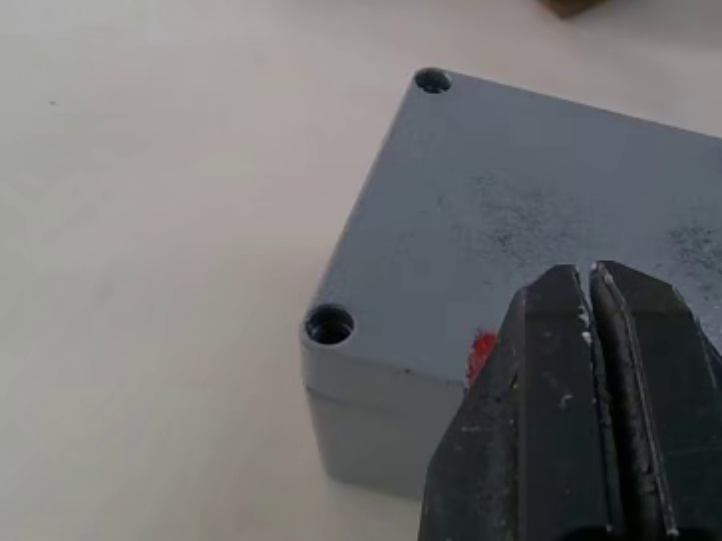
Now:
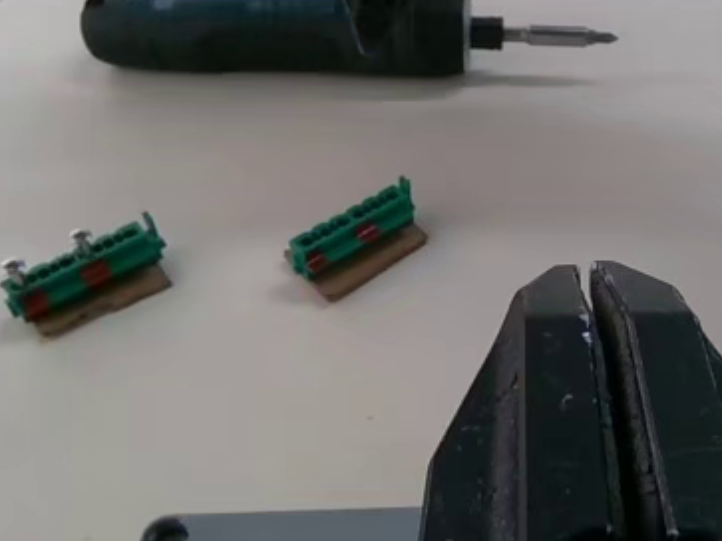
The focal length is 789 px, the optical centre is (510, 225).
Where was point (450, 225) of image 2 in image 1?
out of view
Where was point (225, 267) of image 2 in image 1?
out of view
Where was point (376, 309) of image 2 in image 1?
[585, 33]
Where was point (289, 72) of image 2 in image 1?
out of view
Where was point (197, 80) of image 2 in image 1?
out of view
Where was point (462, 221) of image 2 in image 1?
out of view
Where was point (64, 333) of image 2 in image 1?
out of view
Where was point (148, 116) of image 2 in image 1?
out of view
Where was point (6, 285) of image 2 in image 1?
out of view
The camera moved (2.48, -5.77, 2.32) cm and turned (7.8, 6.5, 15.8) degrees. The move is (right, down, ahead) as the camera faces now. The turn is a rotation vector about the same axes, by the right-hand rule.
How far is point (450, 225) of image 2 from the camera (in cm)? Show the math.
Match in image 1: out of view, so can't triangulate
Depth: about 29.1 cm
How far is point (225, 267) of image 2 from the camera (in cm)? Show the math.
Match in image 1: out of view, so can't triangulate
Depth: about 27.6 cm
